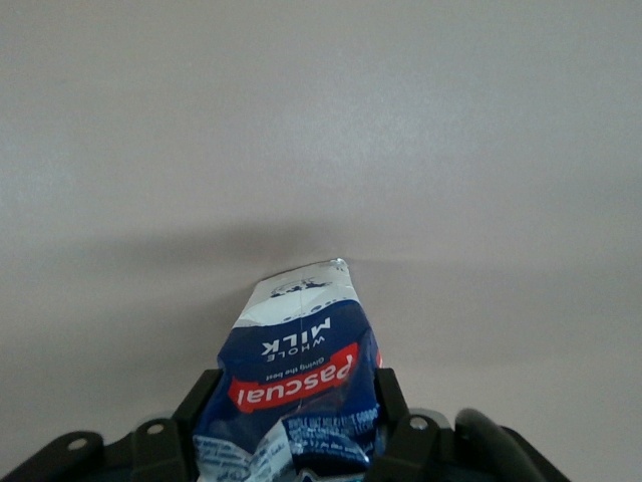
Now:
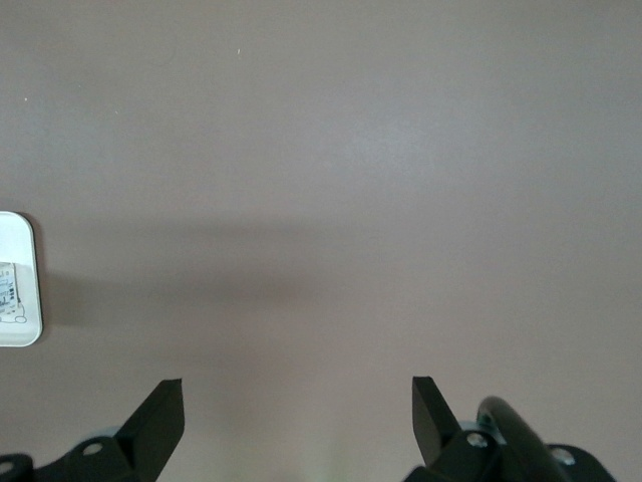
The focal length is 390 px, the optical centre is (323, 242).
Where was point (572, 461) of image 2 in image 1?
on the gripper
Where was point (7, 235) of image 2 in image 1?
out of view
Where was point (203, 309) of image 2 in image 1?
hidden
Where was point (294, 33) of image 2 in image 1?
out of view
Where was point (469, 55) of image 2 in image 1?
out of view
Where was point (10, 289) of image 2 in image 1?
out of view
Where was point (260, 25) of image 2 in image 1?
out of view
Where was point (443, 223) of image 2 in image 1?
[529, 209]
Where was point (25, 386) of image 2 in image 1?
out of view
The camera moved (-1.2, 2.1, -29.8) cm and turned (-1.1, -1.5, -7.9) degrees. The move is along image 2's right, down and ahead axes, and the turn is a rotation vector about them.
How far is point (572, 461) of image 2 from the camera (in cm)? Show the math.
Match in image 1: it moves with the camera, so can't triangulate
Depth by eye ≈ 9.2 cm
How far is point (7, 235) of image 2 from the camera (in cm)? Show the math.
Match in image 1: out of view, so can't triangulate
Depth by eye ≈ 60.1 cm
